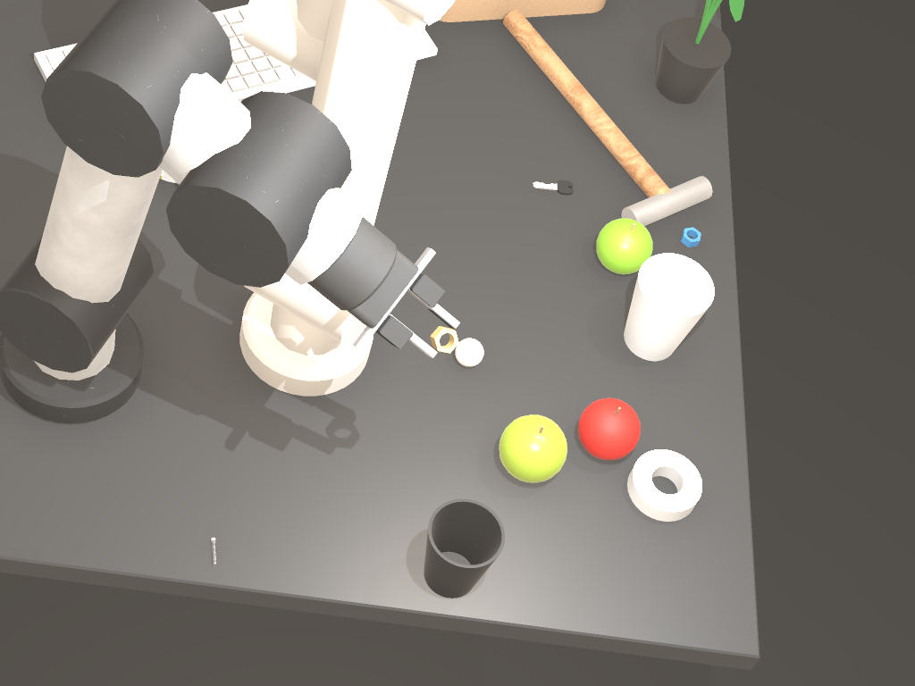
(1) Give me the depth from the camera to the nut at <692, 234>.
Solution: Approx. 1.93 meters
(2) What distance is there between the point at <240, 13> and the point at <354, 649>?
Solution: Approx. 1.05 meters
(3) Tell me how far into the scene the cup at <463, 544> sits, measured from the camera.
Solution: Approx. 1.63 meters
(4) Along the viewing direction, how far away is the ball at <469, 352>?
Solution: Approx. 1.75 meters
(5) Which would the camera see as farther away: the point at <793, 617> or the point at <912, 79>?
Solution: The point at <912, 79>
